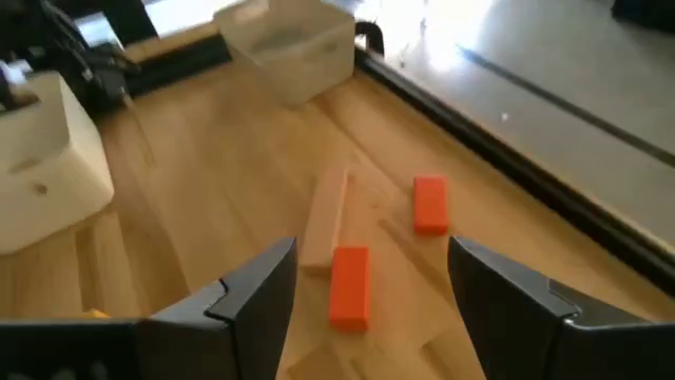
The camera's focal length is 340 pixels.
(1) Say how far the red block at [348, 284] is from the light plank at [328, 215]. Report lengths in millimeters.
Solution: About 82 mm, straight-line.
(2) Does the red block at [348, 284] or the spot at [219, 257] sit farther from the camera?
Solution: The spot at [219, 257].
(3) Work out whether the spot at [650, 17] or the light plank at [328, 215] is the more distant one.
Solution: The spot at [650, 17], by depth.
(4) Distance of the spot at [527, 147] relative to the spot at [650, 17], in millimeters?
Solution: Best guess: 1547 mm.
